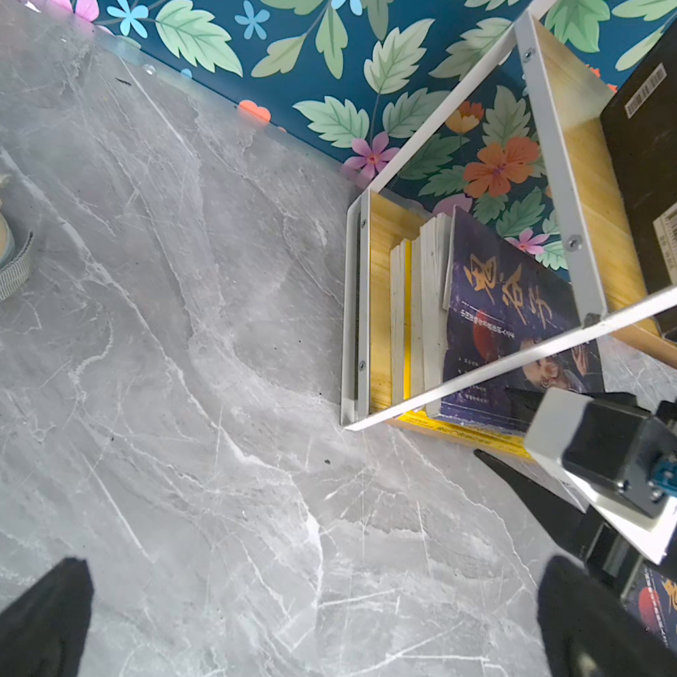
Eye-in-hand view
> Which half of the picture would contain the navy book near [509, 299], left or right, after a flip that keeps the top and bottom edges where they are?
Left.
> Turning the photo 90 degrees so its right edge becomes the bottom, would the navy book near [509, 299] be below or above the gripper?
Below.
